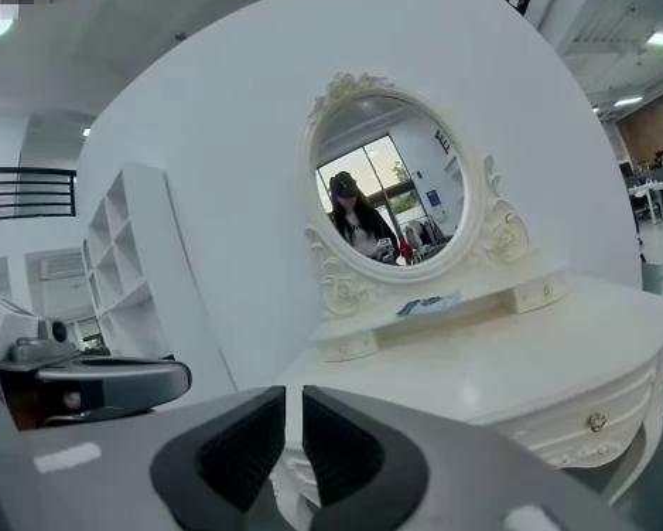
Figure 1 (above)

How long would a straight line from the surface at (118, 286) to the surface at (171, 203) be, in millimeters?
752

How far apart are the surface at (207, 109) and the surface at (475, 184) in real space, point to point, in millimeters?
1197

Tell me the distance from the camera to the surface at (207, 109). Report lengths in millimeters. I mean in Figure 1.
837

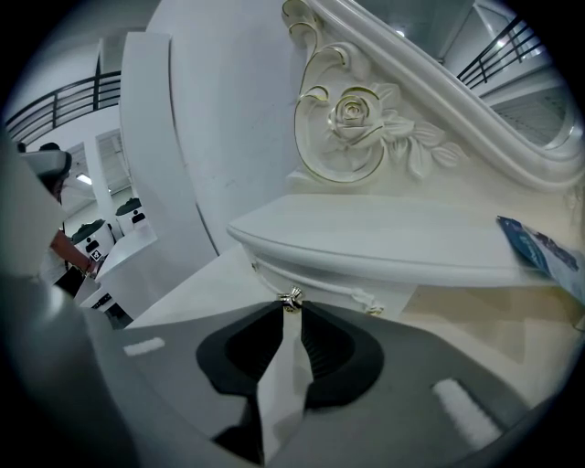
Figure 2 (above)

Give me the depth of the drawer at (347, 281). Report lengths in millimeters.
104

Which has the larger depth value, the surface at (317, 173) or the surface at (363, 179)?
surface at (317, 173)

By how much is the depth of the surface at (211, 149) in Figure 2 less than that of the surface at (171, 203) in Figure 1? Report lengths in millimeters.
589

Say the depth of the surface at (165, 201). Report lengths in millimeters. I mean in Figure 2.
498

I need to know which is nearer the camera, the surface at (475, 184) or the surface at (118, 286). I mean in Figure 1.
surface at (475, 184)

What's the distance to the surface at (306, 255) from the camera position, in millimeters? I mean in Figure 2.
83

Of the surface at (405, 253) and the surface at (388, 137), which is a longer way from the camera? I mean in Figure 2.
surface at (388, 137)

